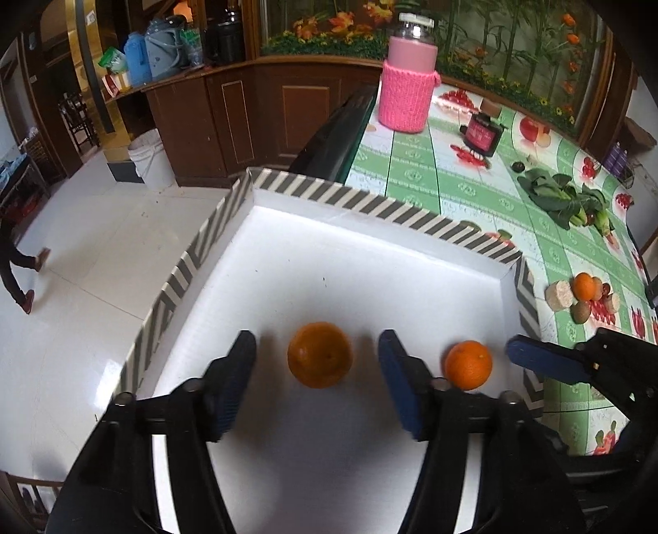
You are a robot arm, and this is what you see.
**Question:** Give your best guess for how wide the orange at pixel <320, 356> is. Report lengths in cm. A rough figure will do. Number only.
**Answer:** 3

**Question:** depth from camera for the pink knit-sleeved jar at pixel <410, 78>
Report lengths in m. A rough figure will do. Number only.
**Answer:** 0.24

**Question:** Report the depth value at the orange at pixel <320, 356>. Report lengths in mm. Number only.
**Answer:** 109

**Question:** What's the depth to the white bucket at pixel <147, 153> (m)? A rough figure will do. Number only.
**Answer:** 1.19

